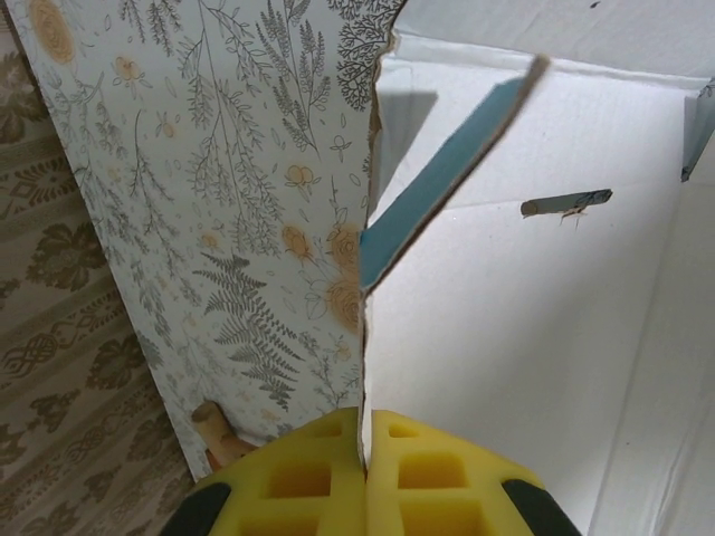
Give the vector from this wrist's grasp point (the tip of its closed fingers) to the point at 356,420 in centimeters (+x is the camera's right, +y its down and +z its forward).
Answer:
(-0.2, -0.6, -1.0)

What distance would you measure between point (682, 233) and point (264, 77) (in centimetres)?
19.8

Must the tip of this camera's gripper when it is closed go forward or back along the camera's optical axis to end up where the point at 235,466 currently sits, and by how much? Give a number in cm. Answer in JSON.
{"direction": "back", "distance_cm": 2.4}

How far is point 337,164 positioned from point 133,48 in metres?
0.145

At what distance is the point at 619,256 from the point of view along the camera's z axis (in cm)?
17.8

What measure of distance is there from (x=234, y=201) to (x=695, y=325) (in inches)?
9.77

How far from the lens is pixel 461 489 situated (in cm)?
6.4

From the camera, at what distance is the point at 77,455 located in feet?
1.534

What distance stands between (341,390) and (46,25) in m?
0.314

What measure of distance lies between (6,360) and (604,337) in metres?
0.455

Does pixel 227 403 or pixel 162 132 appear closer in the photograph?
pixel 162 132

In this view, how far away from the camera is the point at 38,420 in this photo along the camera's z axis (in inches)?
16.34

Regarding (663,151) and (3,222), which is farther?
(3,222)

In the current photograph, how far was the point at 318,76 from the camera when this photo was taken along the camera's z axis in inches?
7.95

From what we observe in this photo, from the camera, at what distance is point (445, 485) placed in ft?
0.238

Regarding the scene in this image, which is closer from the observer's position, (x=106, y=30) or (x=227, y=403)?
(x=106, y=30)

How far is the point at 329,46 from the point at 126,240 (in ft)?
0.880

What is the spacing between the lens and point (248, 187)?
263 mm

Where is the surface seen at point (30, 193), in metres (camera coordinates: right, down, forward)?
(-0.268, -0.060, 0.349)

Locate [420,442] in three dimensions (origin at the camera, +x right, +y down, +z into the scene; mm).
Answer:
(10, 30, 75)

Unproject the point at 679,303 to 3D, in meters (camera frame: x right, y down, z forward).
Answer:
(0.131, 0.015, 0.178)

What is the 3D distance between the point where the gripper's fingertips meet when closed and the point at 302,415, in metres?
0.302

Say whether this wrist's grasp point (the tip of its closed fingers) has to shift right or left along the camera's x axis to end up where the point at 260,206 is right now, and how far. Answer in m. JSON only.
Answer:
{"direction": "left", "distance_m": 0.062}

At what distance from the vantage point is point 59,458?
44.9cm

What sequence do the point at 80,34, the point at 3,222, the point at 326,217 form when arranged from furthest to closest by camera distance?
the point at 3,222 > the point at 80,34 > the point at 326,217

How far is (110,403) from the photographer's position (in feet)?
1.587

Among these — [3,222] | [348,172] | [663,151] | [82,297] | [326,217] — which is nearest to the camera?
[663,151]
